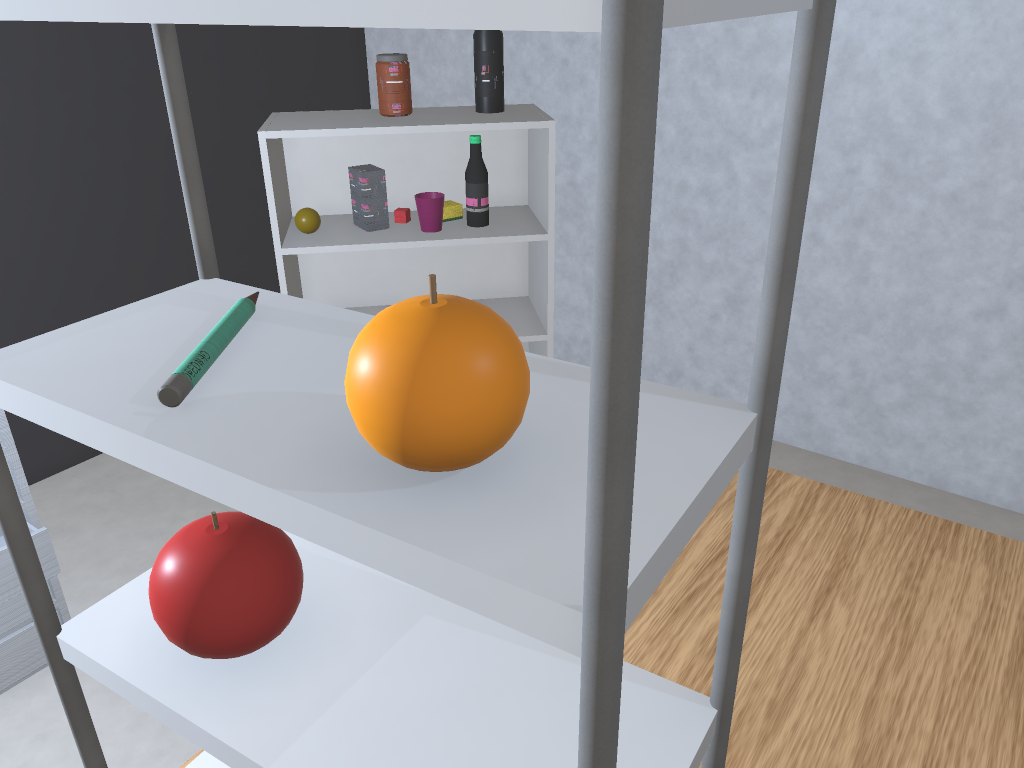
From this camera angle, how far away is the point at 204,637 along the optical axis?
0.423 metres

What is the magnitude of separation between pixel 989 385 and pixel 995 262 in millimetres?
363

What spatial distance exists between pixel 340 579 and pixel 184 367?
0.202 m

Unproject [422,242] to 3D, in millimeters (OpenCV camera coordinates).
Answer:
(-226, -358, 2079)

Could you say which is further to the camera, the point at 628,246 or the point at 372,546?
the point at 372,546

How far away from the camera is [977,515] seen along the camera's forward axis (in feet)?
8.021

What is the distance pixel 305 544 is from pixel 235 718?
0.145 metres

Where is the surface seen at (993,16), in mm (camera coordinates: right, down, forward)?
(1203, -918, 2056)

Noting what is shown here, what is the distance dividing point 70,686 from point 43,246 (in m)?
2.400

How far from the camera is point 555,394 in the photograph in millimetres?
364

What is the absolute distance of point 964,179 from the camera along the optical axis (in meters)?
2.223

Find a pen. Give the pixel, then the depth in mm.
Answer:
(206, 352), 387 mm

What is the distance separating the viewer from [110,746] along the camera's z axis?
174.2 centimetres

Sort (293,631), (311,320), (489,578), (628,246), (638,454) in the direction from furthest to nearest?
1. (293,631)
2. (311,320)
3. (638,454)
4. (489,578)
5. (628,246)

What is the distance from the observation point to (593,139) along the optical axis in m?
2.852

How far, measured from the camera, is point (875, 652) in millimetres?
714

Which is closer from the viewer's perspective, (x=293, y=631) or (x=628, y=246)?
(x=628, y=246)

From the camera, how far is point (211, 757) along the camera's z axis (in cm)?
60.5
